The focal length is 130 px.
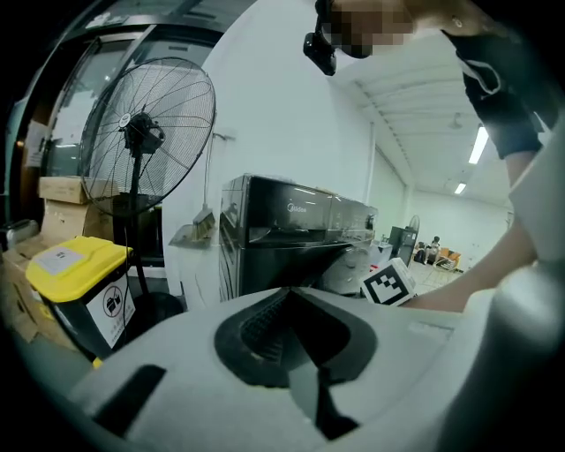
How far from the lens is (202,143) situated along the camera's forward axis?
69.5 centimetres

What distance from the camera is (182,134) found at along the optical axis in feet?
2.014

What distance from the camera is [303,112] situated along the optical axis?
3.285ft

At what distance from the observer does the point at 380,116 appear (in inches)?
60.28

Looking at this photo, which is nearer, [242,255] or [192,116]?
[242,255]

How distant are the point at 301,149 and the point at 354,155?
2.902ft

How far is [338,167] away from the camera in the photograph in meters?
1.384

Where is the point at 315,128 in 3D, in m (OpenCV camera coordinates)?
(0.291, -0.924, 1.107)

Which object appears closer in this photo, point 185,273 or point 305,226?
point 305,226

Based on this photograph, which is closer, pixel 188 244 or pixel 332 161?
pixel 188 244

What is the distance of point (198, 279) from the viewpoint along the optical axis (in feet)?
2.551

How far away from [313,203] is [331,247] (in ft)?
0.456

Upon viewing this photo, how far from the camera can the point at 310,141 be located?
1113 millimetres

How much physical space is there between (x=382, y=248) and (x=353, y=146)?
1289 mm

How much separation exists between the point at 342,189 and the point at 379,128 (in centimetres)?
154.7

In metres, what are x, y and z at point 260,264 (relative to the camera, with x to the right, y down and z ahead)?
(-0.046, 0.076, 0.245)

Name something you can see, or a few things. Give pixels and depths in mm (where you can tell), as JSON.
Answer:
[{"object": "fan", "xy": [150, 132]}, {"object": "machine", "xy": [282, 229], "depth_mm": 255}]

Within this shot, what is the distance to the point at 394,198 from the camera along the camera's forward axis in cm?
304.5
